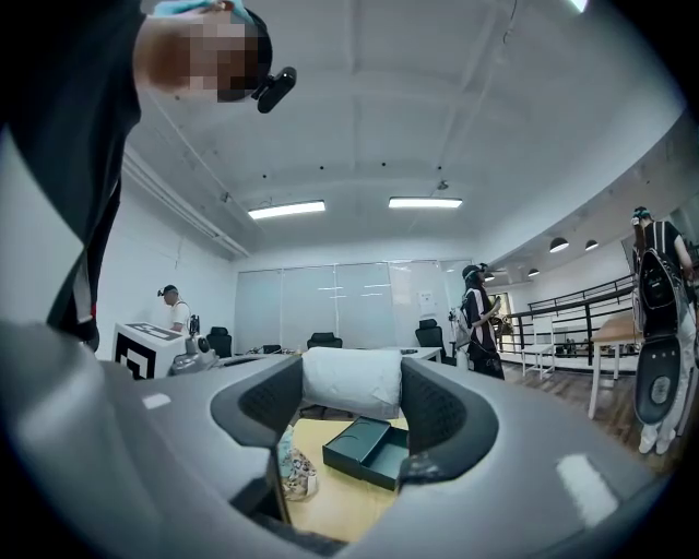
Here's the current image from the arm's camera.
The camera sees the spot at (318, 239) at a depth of 338.1 cm.
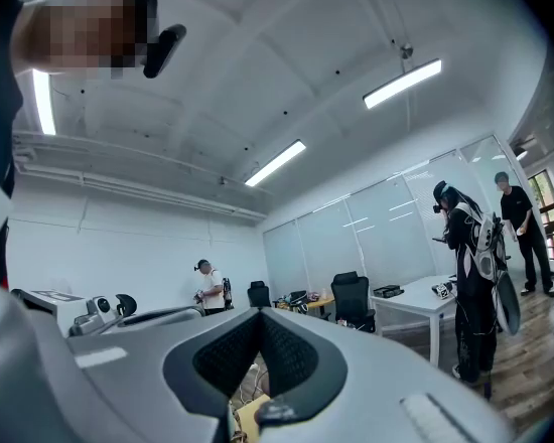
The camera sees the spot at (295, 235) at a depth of 327.4 cm.
